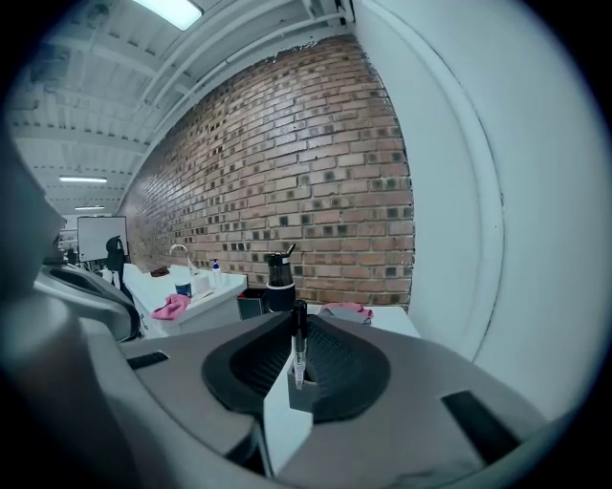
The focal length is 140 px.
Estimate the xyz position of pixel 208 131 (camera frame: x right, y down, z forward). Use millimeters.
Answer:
(-751, -873, 835)

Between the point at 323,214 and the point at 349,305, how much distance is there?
15.32 inches

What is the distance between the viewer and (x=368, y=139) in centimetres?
52.9

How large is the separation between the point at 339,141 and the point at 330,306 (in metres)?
0.704

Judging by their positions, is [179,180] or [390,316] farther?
[179,180]

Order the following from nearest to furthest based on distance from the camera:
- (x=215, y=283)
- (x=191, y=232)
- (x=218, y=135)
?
(x=215, y=283) → (x=218, y=135) → (x=191, y=232)

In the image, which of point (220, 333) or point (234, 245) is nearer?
point (220, 333)

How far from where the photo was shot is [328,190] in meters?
0.608

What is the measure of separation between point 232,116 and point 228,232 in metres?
0.815

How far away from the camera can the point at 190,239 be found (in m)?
0.964

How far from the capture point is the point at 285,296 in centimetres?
42.6

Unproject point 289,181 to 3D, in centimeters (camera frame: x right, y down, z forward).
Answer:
(-7.7, -29.4, 66.3)

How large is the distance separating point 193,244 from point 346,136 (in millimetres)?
1224

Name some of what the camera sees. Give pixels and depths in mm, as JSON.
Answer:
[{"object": "black pen", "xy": [299, 334], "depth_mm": 105}]

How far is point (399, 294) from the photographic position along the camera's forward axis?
0.547 meters

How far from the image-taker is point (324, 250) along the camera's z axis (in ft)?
2.095

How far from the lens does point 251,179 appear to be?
729 mm

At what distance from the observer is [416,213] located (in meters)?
0.477
